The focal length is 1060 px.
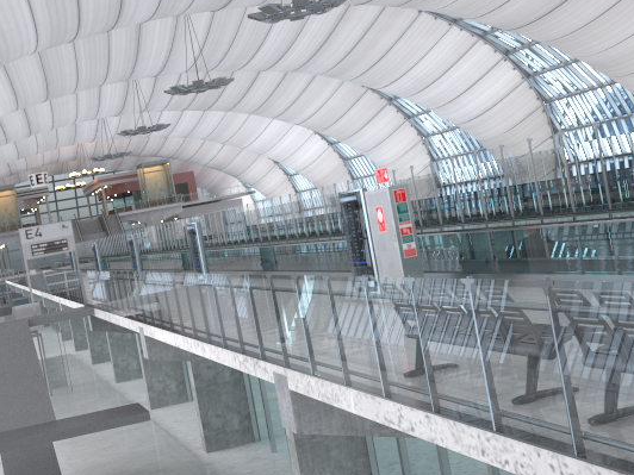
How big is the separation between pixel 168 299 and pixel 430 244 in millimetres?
4744

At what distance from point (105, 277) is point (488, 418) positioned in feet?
63.6

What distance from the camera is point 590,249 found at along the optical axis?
1440 cm

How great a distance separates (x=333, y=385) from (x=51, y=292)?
35.0 metres

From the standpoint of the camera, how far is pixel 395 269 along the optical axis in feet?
57.0

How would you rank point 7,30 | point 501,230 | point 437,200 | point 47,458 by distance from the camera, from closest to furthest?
point 501,230, point 437,200, point 47,458, point 7,30

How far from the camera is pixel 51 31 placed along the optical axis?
45067 mm

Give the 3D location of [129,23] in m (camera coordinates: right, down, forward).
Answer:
(-8.79, -10.07, 48.93)

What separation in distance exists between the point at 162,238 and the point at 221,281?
37.8 metres

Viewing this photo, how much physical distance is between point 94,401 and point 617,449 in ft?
136

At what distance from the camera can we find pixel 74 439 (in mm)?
37076

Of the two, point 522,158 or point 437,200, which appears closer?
point 522,158

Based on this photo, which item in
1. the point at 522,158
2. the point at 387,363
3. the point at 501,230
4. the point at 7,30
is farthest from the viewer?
the point at 7,30

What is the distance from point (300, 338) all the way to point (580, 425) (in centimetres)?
513

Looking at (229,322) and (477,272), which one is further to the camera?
(477,272)

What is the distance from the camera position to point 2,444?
2198 cm

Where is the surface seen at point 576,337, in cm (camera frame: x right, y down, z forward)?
(145, 56, 613)

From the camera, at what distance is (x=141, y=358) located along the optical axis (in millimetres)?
41456

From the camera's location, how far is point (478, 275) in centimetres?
1728

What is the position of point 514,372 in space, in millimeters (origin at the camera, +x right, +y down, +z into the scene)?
(1242, 855, 6884)

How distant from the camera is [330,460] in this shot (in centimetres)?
2263

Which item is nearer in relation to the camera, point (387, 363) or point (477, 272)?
point (387, 363)

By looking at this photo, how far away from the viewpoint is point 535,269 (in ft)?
51.9
